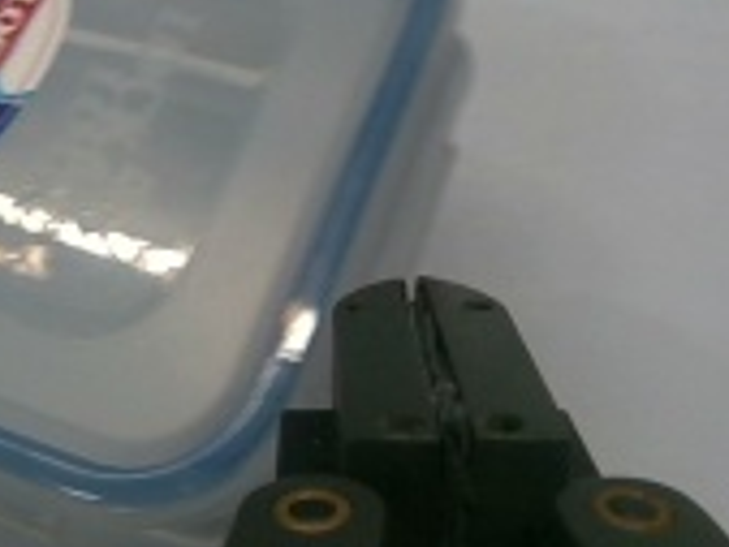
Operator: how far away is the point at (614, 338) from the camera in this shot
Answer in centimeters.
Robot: 15.7 centimetres
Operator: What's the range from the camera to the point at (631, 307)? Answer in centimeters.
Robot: 15.9 centimetres
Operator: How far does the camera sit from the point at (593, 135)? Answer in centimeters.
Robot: 17.4 centimetres
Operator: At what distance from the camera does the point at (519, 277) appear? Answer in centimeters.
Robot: 16.3 centimetres
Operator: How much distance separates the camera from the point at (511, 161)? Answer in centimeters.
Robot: 17.2 centimetres
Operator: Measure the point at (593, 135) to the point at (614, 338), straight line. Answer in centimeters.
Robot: 4.0 centimetres
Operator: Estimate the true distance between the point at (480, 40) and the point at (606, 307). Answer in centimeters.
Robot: 6.0 centimetres
